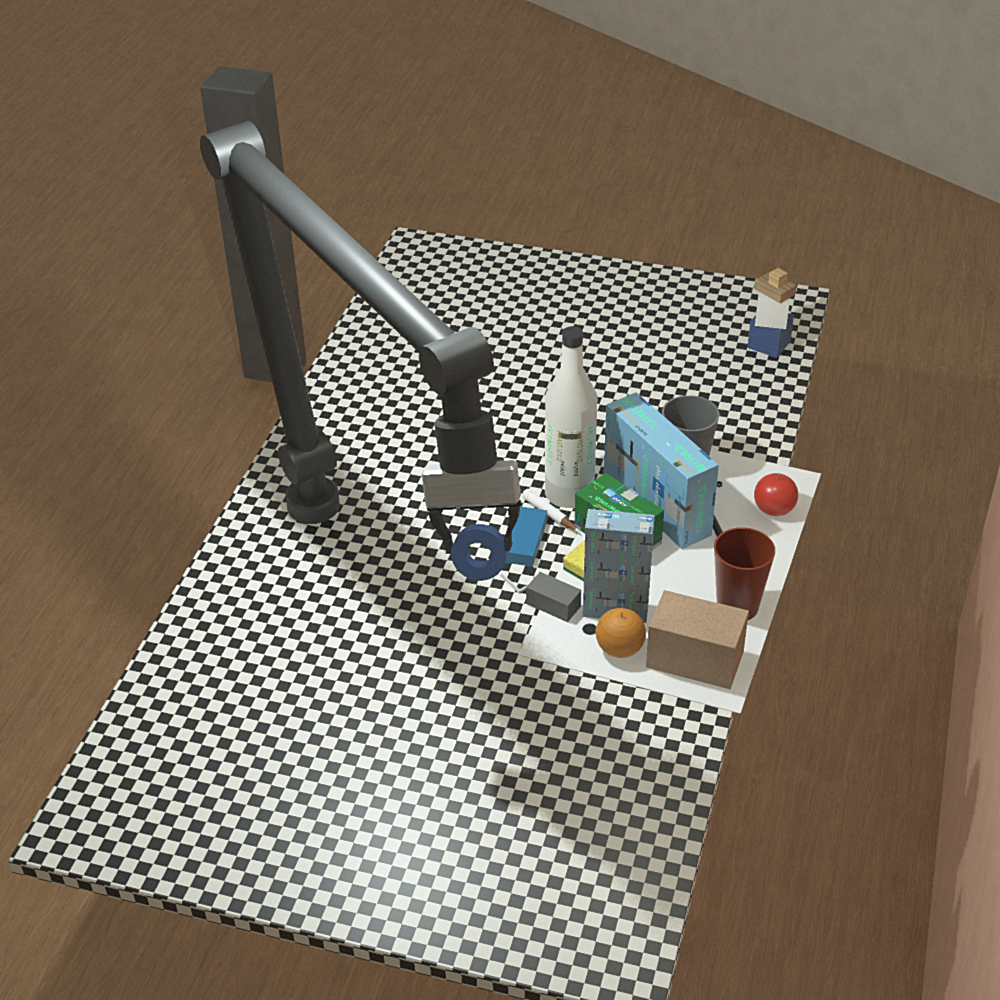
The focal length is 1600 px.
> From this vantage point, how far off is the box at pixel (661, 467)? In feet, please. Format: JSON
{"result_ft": 7.6}
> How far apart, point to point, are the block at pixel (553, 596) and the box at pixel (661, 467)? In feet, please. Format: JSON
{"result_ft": 0.8}
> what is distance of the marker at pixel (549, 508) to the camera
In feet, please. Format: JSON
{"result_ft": 7.9}
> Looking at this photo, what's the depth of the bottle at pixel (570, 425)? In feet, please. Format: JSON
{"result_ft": 7.6}
